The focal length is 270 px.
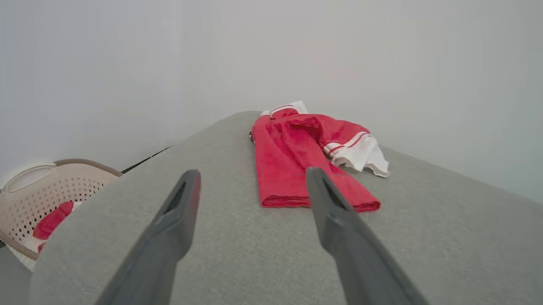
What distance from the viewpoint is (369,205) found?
0.33 metres

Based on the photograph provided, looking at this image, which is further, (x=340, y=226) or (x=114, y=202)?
(x=114, y=202)

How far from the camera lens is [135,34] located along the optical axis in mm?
645

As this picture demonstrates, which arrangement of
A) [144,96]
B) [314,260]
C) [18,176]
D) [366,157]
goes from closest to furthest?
[314,260] → [366,157] → [18,176] → [144,96]

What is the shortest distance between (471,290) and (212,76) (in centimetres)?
73.6

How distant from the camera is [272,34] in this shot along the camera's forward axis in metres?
0.67

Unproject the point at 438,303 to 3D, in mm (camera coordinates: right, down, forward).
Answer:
(151, 136, 251)

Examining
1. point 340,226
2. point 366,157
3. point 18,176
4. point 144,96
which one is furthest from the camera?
point 144,96

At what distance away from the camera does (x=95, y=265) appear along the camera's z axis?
0.23 m

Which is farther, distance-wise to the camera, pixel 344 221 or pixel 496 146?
pixel 496 146

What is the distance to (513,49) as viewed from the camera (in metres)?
0.54

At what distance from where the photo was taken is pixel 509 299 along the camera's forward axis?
263 mm

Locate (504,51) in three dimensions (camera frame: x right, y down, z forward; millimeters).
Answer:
(476, -207, 541)

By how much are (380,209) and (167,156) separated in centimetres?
28.9

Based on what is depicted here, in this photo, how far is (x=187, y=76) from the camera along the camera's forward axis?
822 millimetres

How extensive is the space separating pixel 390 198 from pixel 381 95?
36.7cm

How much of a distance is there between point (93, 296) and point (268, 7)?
66.0cm

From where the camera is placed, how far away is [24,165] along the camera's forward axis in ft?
1.69

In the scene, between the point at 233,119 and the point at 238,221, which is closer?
the point at 238,221

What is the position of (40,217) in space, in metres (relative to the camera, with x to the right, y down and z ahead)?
(-0.533, 0.152, 0.574)

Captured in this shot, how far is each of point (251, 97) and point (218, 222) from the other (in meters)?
0.54

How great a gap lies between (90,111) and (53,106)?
9.4cm

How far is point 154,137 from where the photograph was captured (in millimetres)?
883
